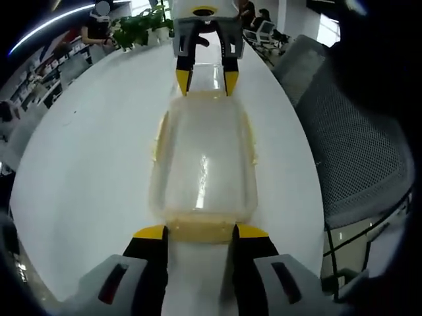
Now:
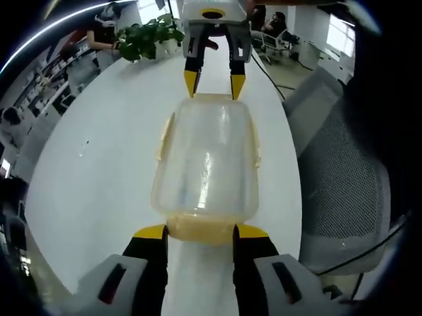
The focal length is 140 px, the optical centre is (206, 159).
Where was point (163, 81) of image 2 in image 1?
[155, 58]
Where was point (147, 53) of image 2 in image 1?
[140, 39]
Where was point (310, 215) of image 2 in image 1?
[321, 158]
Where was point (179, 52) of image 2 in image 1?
[171, 42]
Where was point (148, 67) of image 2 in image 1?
[141, 53]
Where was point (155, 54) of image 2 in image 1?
[147, 41]
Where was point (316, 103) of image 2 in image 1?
[303, 64]
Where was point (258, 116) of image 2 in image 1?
[248, 76]
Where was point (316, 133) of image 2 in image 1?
[307, 87]
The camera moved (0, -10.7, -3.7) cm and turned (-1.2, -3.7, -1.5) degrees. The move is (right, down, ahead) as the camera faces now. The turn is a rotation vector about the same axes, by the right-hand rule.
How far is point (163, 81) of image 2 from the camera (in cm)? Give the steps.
In image 1: (155, 58)
Lens distortion: too large to triangulate
Depth by eye ≈ 44.4 cm
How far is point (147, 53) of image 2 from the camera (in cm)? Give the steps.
In image 1: (140, 39)
Lens distortion: too large to triangulate
Depth by eye ≈ 51.4 cm
